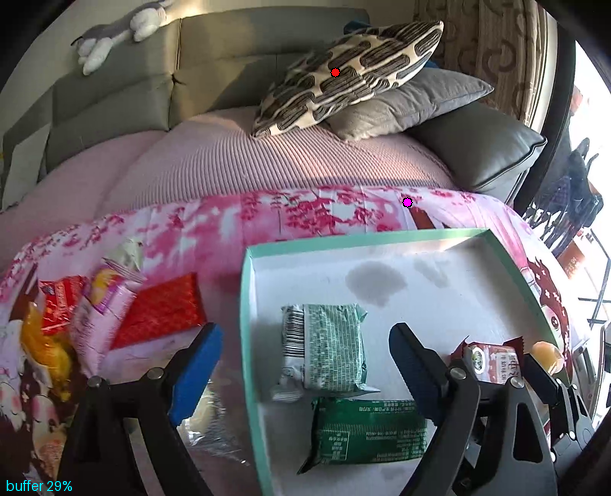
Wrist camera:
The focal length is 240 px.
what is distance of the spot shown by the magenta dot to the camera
29 cm.
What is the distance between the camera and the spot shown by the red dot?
Somewhere near 31 cm.
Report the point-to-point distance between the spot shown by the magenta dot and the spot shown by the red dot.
Roughly 27 cm in a straight line.
